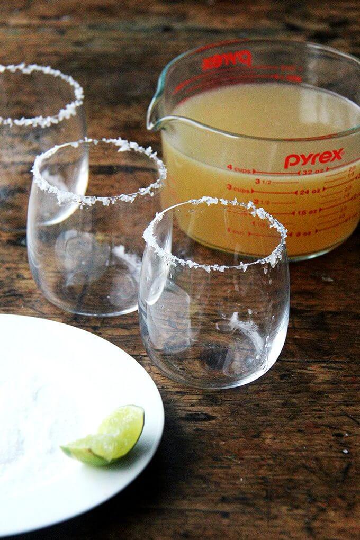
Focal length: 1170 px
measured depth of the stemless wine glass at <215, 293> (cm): 59.5
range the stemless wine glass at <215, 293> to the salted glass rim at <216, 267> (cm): 2.1
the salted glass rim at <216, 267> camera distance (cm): 57.8
